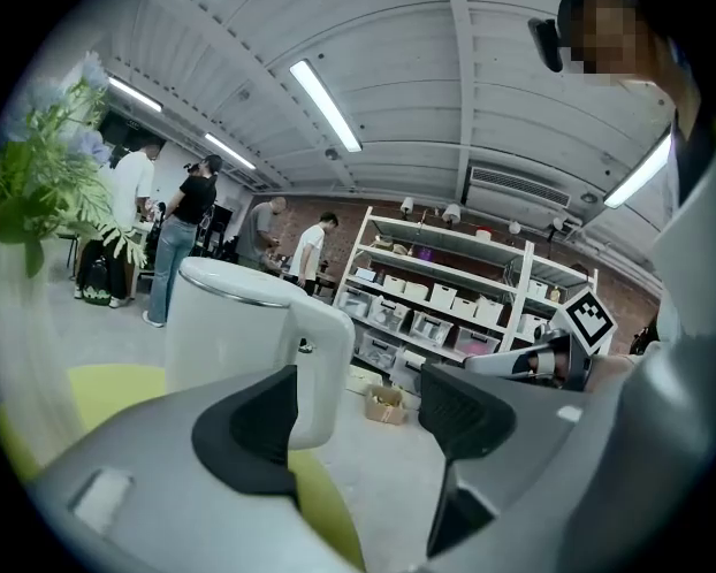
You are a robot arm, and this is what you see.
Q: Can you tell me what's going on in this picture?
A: A gripper is held open near a white kettle on a yellow-green surface, in a workshop-like room with people standing around and racks of storage bins in the background.
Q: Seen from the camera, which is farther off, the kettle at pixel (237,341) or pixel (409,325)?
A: Pixel (409,325).
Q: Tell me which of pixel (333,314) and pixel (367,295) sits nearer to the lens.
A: Pixel (333,314).
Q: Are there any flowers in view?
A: Yes, bluish ones on the left.
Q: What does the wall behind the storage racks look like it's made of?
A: It seems to be made of reddish-brown brick.
